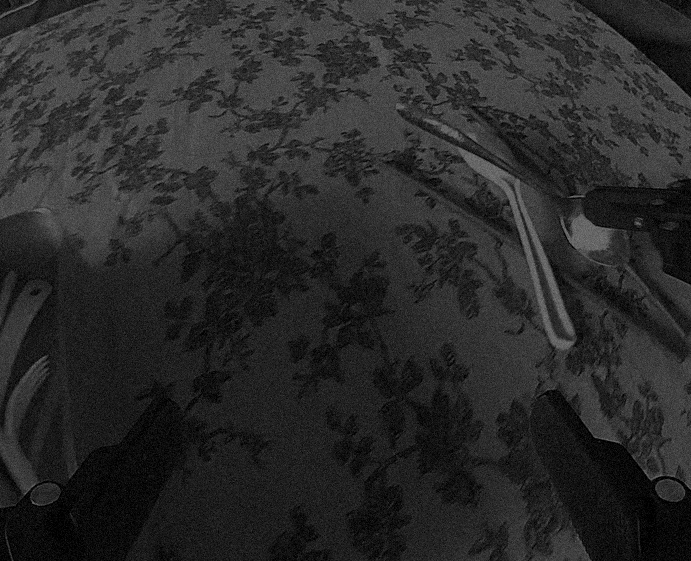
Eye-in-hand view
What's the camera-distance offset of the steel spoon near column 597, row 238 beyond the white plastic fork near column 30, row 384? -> About 57 millimeters.
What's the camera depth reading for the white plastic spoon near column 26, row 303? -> About 186 millimeters.
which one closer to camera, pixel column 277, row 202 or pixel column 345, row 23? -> Pixel column 277, row 202.
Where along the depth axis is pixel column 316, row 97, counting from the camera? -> About 294 millimeters.
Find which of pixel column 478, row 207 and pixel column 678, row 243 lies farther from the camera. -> Pixel column 478, row 207.
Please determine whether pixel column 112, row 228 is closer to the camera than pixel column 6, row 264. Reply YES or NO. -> NO.
